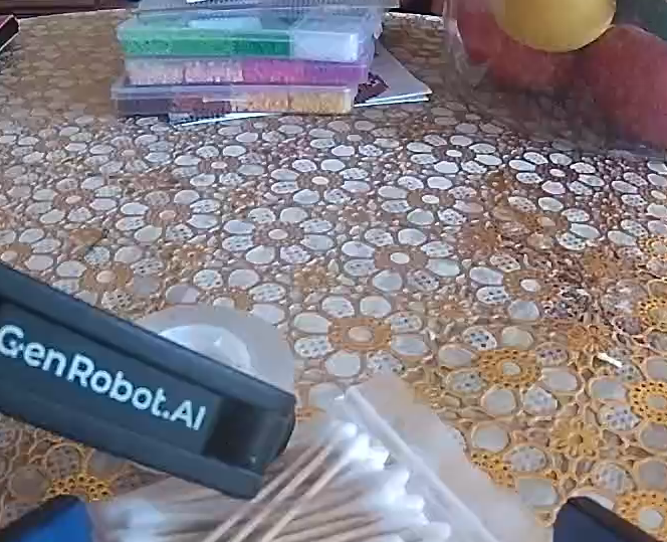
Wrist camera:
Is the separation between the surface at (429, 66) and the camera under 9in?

No

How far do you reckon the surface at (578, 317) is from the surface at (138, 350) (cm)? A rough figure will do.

About 18cm

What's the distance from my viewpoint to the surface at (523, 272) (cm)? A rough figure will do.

About 27cm

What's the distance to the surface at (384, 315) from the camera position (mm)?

About 249mm

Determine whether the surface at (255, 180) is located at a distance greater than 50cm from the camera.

No

